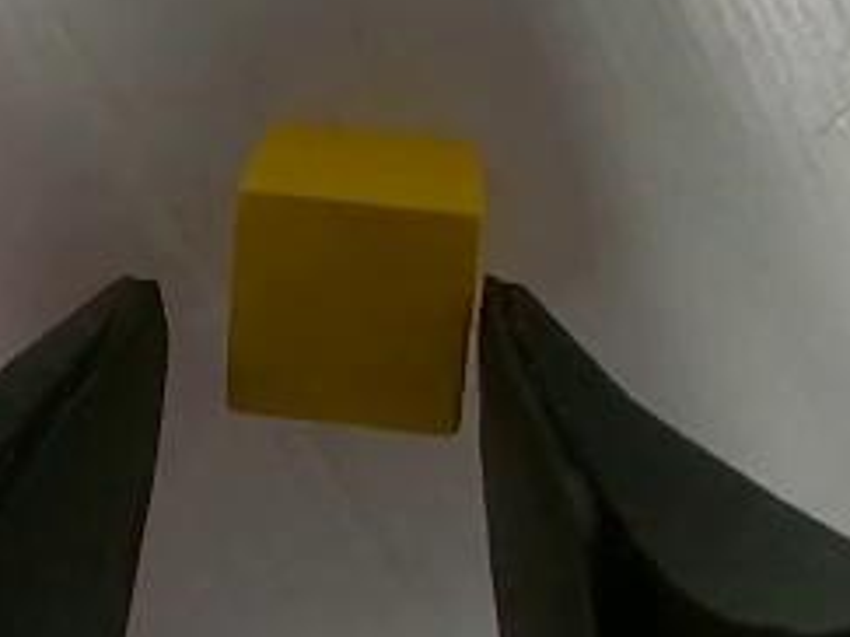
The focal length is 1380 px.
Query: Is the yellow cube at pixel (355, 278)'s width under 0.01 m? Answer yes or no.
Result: No.
